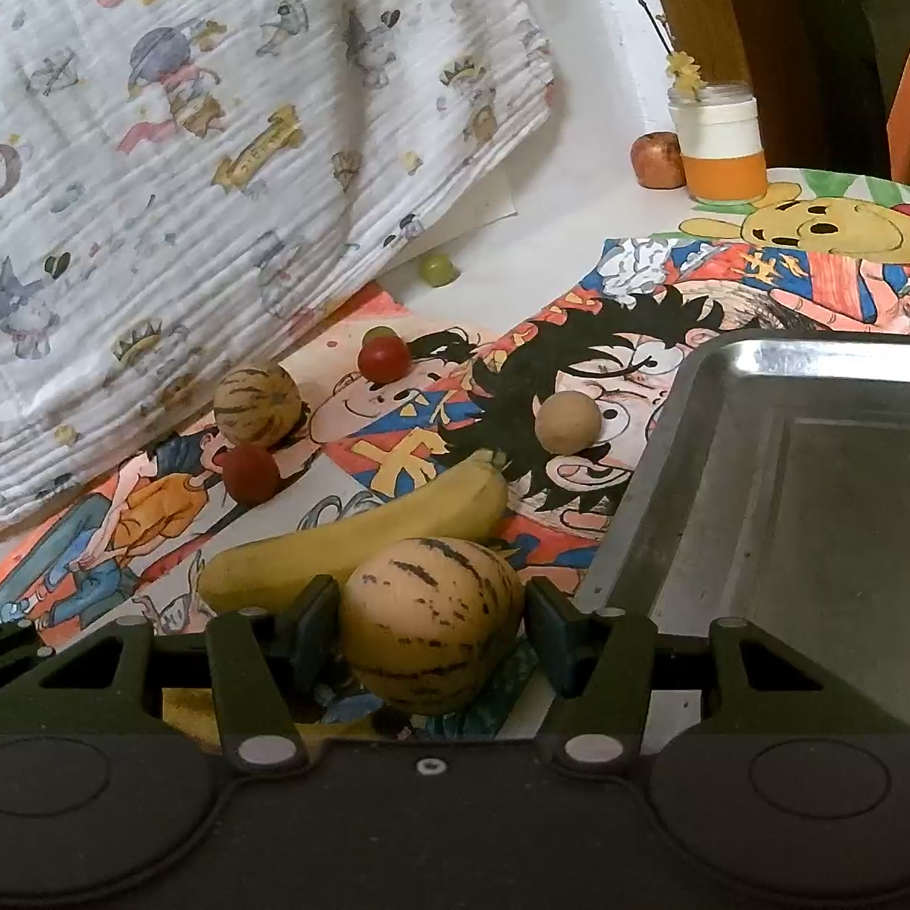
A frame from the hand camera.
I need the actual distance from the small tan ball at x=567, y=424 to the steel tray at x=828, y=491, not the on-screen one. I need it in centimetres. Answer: The distance is about 11 centimetres.
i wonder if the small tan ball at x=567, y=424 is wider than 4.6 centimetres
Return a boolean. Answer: False
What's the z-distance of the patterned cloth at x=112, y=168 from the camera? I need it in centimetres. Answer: 26 centimetres.
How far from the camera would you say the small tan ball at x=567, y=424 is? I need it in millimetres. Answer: Looks like 222 millimetres.
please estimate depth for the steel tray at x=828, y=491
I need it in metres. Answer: About 0.16 metres from the camera.
